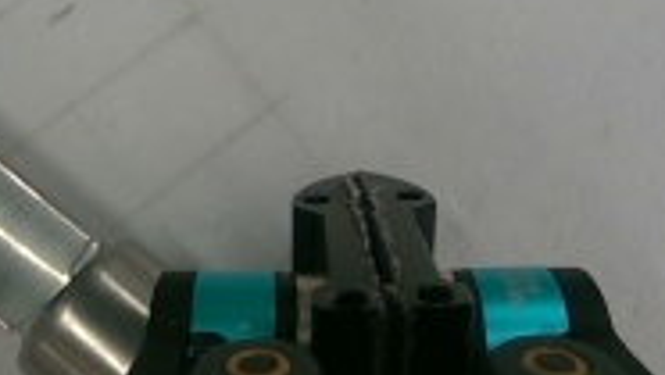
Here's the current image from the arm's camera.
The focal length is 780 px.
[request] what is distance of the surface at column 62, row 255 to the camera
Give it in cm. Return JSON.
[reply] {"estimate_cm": 11.0}
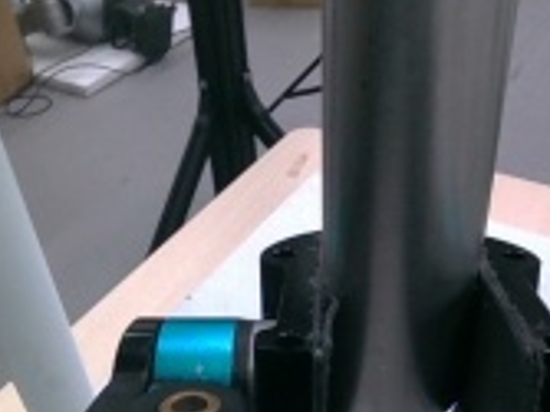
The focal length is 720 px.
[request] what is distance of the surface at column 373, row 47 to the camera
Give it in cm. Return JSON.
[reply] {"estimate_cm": 7.3}
